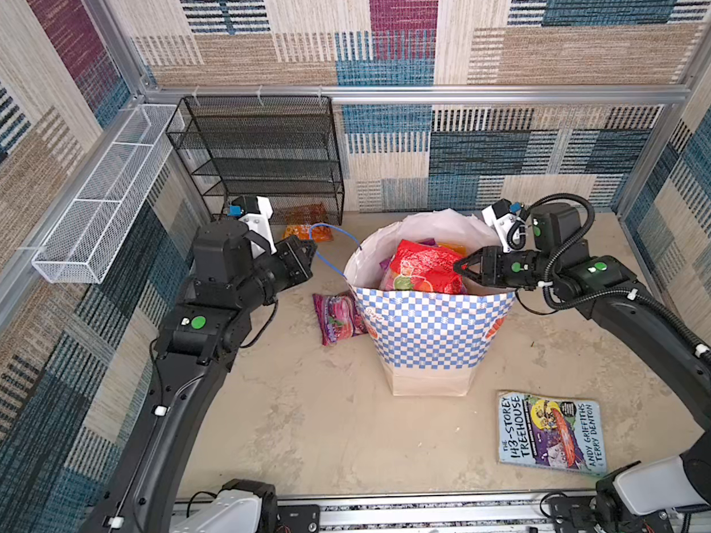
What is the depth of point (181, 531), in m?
0.492
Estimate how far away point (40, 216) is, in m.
0.686
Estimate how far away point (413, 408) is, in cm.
88.3
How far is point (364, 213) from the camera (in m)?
1.274
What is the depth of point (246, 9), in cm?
83.7
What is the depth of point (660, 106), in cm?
104.6
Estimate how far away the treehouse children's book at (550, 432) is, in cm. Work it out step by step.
Real size ≈ 19.7 cm
Endpoints: (497, 426), (602, 437)
Size in pixels = √((602 − 497)² + (437 − 426)²) = 106 px
Focal length ≈ 430 px
Distance = focal length × real size / size in pixels = 430 × 19.7 / 106 = 79.9 cm
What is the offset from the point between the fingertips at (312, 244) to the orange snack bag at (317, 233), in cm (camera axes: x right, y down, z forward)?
-7.8, -4.3, 45.9
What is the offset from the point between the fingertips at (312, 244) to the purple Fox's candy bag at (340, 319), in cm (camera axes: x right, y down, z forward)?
0.9, 16.2, 27.1
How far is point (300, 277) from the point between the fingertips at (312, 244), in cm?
11.0
